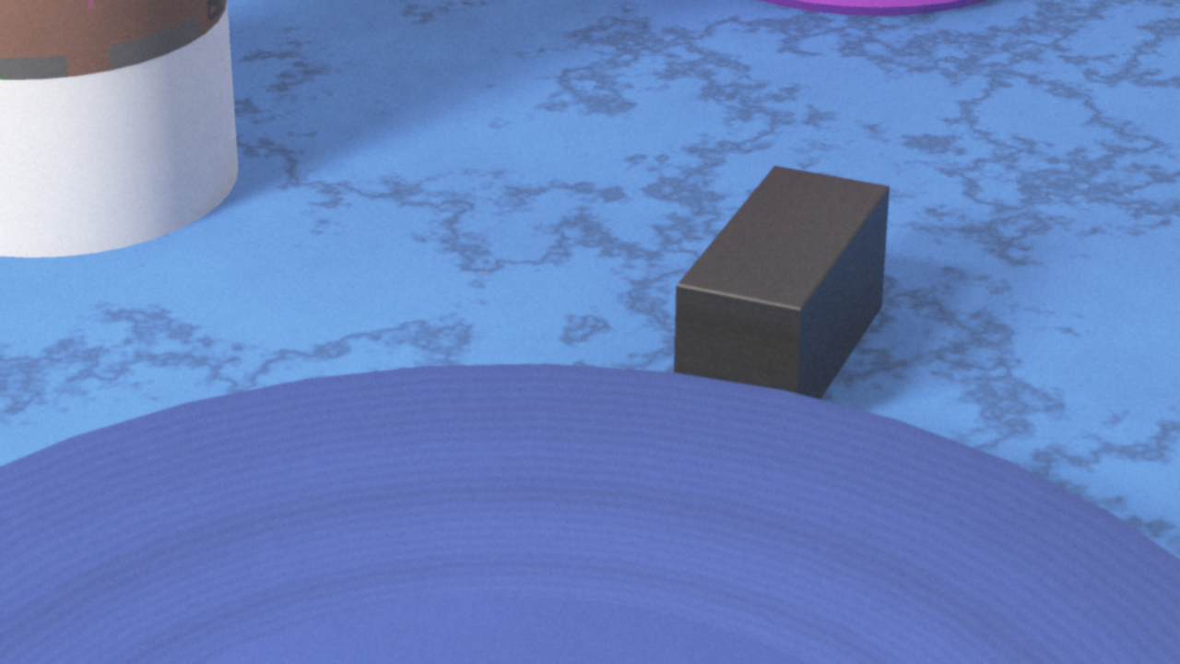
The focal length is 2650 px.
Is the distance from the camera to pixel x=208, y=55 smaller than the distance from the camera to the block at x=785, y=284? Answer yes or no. No.
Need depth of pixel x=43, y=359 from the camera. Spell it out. Fifty-one centimetres.
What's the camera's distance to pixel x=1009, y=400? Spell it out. Fifty centimetres.
